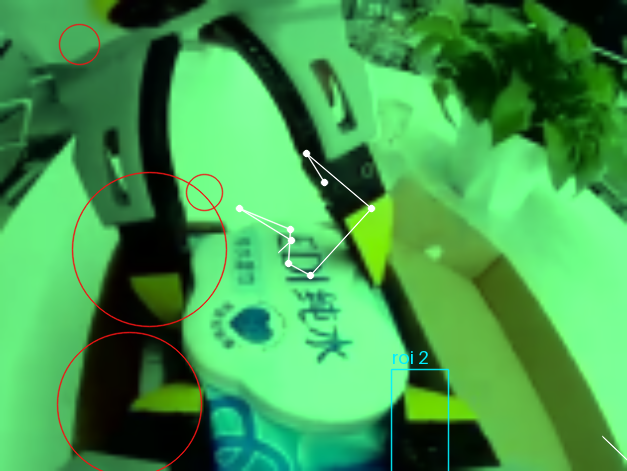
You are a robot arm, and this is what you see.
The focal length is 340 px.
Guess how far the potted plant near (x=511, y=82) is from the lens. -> 11.8 in
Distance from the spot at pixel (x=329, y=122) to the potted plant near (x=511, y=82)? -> 12.6 in
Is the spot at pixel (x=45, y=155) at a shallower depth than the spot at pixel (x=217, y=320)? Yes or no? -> no
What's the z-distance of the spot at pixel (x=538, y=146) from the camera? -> 14.1 in
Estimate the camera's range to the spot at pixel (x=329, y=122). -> 4.2 in
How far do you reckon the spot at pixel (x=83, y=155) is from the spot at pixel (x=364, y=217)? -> 4.2 in
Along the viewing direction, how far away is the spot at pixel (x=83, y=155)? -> 3.7 in
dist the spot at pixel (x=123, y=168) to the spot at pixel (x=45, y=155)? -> 77.0 in
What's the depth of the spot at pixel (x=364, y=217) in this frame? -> 5.0 in
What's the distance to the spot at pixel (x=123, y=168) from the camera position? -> 3.9 in
